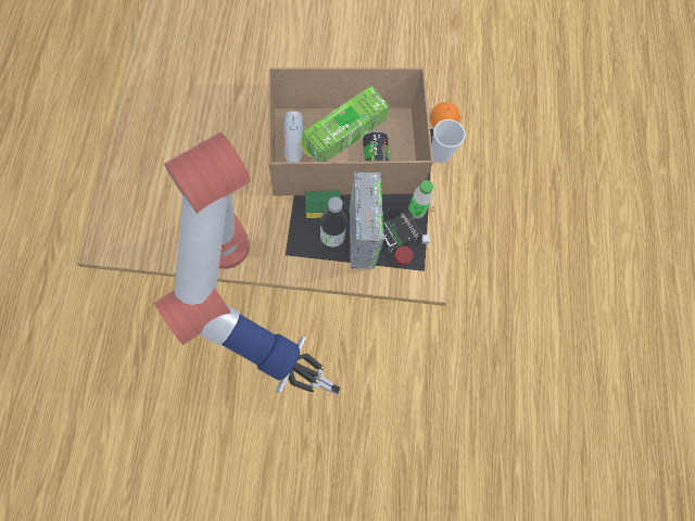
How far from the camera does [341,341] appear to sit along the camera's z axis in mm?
2150

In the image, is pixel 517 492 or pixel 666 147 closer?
pixel 517 492

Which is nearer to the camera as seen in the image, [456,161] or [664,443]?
[664,443]

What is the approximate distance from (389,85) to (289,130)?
0.281 metres

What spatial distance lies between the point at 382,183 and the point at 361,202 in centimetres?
19.5

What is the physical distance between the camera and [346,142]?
4.558ft

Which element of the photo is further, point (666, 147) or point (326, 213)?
point (666, 147)

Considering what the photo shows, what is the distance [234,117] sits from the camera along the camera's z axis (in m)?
1.536

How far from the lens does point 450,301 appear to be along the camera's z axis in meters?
2.223

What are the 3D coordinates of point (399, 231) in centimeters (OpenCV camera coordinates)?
(12.8, -7.1, 142.9)

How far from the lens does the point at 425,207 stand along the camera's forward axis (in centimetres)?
141.3

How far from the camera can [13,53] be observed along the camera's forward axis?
2.464 metres

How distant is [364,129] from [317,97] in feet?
0.648

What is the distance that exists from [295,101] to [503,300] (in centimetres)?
118.0

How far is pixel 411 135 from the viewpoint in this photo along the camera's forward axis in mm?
1545

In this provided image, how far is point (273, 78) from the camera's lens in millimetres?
1424

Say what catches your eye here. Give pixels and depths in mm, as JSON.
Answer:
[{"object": "bottle", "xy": [421, 199], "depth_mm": 1370}, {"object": "box", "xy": [366, 220], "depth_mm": 1244}]

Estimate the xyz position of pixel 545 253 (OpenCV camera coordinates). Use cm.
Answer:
(79.5, -2.8, 230.8)
